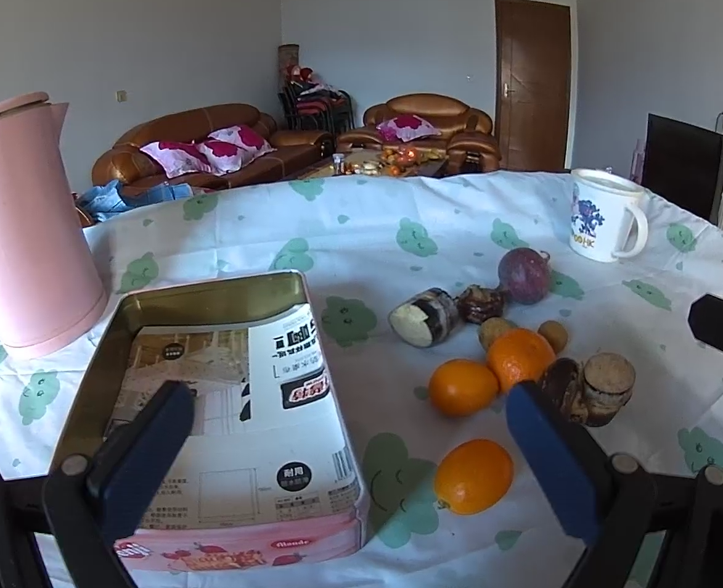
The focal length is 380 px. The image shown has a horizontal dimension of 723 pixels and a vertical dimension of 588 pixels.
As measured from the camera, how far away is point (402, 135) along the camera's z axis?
3259 mm

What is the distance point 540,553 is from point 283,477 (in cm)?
13.9

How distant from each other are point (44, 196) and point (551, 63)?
457.5 centimetres

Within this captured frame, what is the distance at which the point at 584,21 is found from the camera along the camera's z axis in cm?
268.2

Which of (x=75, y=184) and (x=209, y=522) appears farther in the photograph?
(x=75, y=184)

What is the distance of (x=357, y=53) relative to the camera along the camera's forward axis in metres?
3.751

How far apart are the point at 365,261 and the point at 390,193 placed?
0.361 feet

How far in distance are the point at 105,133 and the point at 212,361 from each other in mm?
2782

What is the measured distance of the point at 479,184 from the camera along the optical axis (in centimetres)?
47.6

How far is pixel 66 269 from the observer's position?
268mm

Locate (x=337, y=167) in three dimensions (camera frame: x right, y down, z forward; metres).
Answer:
(-0.128, -0.684, 1.962)

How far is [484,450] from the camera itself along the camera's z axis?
0.160 m

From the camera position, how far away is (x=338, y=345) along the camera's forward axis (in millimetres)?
282

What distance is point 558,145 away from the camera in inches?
144.69

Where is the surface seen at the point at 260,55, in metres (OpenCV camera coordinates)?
(-1.135, -2.702, 3.548)

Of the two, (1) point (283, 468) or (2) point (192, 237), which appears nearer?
(1) point (283, 468)

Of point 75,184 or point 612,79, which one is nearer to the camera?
point 75,184

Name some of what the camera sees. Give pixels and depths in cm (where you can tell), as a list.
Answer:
- purple fruit [524, 276]: 29.9 cm
- tablecloth [360, 237]: 42.9 cm
- mug [603, 223]: 36.9 cm
- kettle [12, 225]
- tin [212, 398]: 23.0 cm
